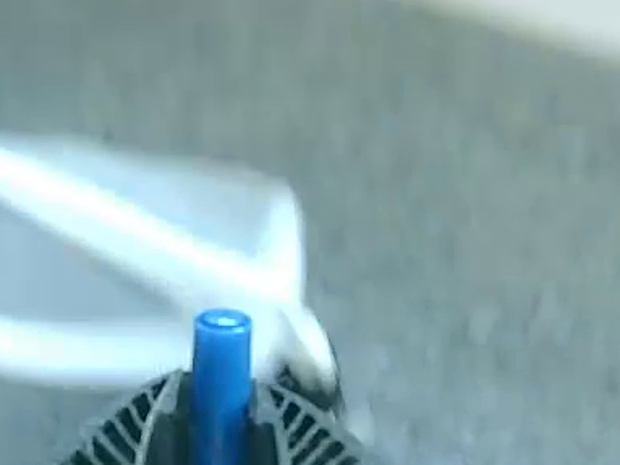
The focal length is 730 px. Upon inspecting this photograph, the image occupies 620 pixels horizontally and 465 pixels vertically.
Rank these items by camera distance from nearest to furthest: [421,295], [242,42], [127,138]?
[421,295], [127,138], [242,42]

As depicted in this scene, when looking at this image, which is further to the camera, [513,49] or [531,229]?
[513,49]

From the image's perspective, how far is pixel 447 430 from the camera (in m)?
0.292

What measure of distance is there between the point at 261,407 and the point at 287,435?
10mm

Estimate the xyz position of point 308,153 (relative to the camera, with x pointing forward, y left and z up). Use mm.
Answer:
(398, 1, 43)

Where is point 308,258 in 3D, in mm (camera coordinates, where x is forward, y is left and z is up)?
(350, 1, -12)

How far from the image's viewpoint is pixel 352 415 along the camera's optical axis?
29.6 centimetres

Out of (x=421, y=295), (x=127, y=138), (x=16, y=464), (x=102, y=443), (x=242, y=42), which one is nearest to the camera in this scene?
(x=102, y=443)

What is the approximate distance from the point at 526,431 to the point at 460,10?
11.33 inches

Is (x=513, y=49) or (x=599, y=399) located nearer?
(x=599, y=399)

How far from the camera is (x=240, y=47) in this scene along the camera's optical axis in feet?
1.507

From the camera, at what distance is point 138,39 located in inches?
18.40

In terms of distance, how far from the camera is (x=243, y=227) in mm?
361

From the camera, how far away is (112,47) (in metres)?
0.463

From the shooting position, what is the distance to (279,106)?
0.423 meters

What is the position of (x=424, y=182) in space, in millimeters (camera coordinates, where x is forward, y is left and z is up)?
(382, -59, 26)

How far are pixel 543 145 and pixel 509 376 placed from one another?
14.5cm

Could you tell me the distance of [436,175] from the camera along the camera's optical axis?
38.5cm

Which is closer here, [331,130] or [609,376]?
[609,376]

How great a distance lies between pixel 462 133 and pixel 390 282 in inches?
4.34

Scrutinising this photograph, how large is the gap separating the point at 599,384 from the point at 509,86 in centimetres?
19.1

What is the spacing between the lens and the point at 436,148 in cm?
39.8
